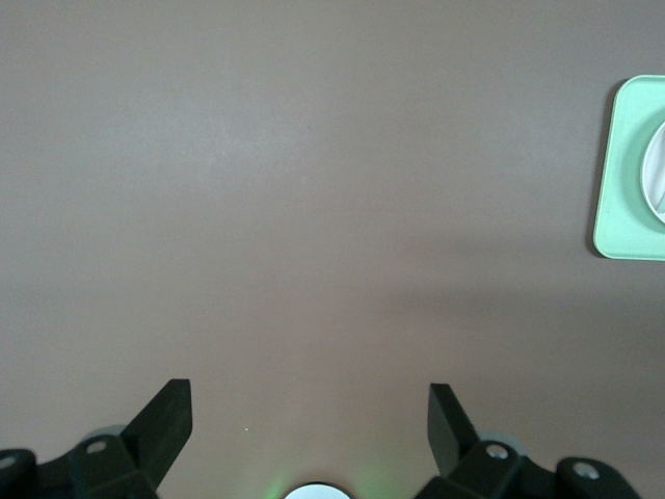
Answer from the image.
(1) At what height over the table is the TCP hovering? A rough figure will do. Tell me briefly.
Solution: I'd estimate 469 millimetres.
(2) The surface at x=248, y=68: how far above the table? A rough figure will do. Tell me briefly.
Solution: It's 0 millimetres up.
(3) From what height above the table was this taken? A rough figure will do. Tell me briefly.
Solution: The camera is at 622 millimetres.
